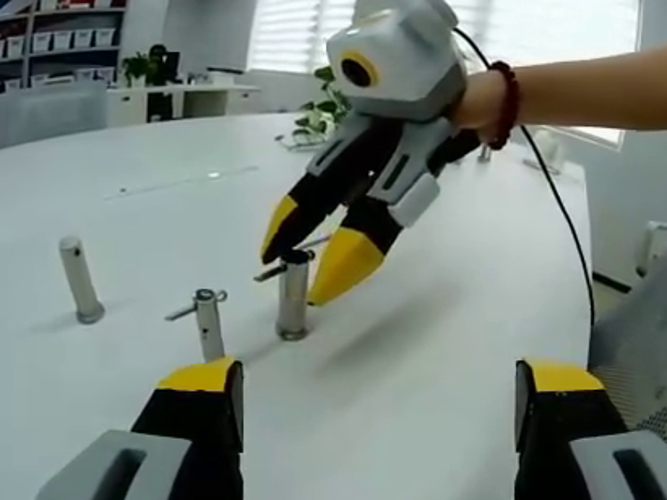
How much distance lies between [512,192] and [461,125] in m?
0.589

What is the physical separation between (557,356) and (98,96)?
122.0 centimetres

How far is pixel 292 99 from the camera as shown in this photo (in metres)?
3.371

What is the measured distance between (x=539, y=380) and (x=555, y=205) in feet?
2.424

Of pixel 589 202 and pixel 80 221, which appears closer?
pixel 80 221

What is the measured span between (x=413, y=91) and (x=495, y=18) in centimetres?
251.9

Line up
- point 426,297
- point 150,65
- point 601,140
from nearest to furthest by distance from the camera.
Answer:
point 426,297 → point 601,140 → point 150,65

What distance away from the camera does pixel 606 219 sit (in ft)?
5.699

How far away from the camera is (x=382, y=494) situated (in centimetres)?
14.4

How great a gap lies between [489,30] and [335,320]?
2544 millimetres

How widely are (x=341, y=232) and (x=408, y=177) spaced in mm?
49

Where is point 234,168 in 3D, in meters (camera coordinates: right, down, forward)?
(-0.182, -0.145, 0.594)

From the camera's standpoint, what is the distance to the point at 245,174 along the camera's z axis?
22.34 inches

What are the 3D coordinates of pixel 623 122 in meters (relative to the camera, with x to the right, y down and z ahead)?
(0.228, -0.096, 0.184)

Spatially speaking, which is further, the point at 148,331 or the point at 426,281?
the point at 426,281

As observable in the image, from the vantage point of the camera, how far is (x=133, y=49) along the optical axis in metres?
3.713

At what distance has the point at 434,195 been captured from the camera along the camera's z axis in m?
0.195

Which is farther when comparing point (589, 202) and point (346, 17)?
point (346, 17)

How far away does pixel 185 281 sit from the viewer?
286mm

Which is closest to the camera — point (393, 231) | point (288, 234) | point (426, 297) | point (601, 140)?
point (393, 231)

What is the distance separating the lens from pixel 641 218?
1551mm

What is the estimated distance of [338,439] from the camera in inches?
6.87

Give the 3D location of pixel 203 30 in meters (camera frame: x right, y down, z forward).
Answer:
(-2.145, -3.314, 4.271)
